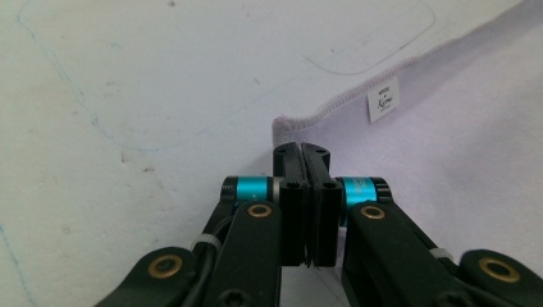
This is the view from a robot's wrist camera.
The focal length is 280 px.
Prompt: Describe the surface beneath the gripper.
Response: It is a whitish, flat surface with faint blue lines and small dark marks on it.

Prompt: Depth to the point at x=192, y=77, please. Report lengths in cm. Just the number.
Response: 17.1

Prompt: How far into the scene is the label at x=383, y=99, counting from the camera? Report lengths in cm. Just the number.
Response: 17.6

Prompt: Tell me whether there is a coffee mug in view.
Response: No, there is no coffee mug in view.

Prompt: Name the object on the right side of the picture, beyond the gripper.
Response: It is a pale lavender cloth with a stitched edge.

